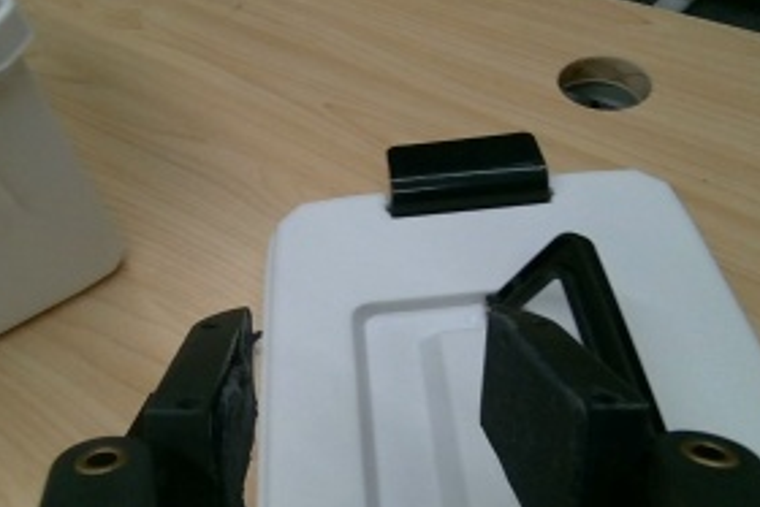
the black latch actual length: 6.3cm
